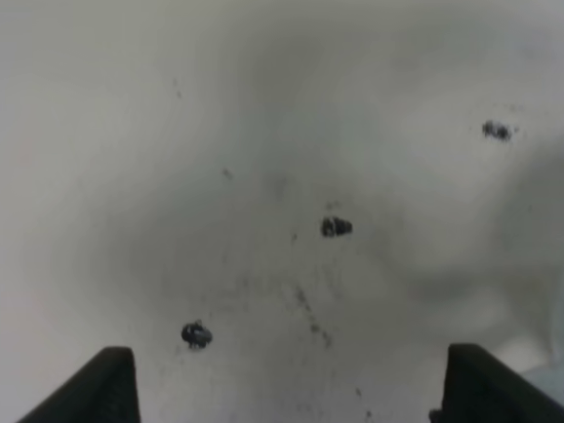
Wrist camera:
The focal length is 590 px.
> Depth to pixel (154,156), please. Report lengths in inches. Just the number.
9.5
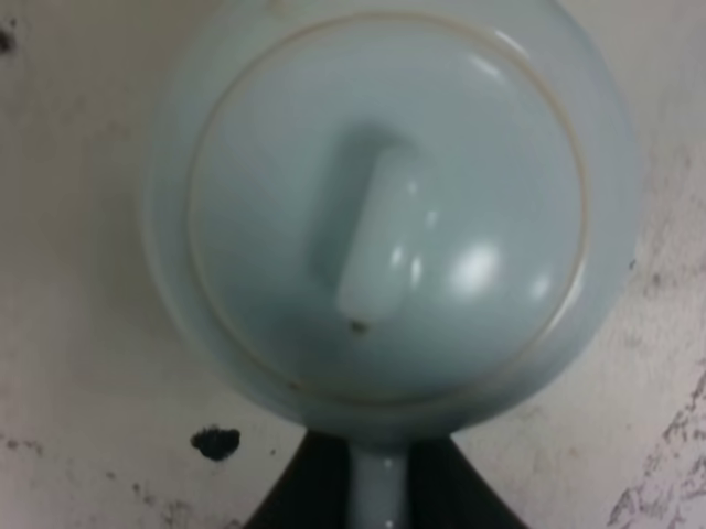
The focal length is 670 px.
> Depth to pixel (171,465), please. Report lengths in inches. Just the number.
6.9
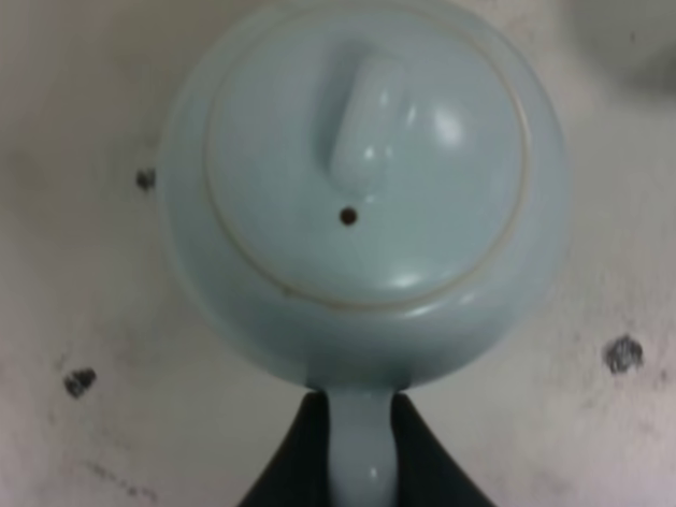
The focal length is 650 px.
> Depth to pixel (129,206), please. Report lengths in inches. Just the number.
7.9
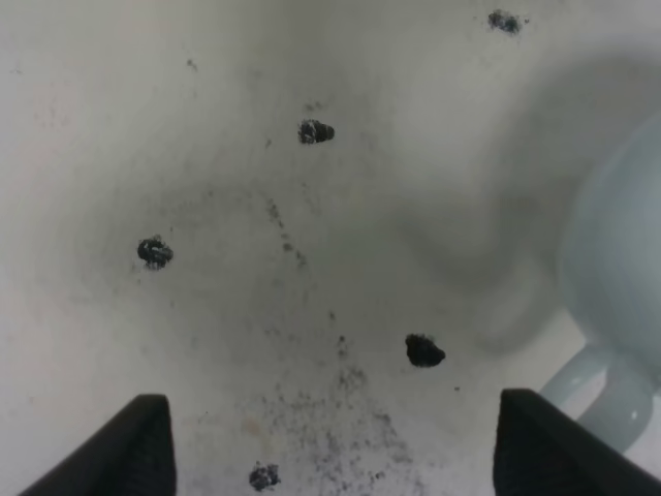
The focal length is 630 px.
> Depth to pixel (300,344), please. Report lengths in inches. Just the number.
7.8
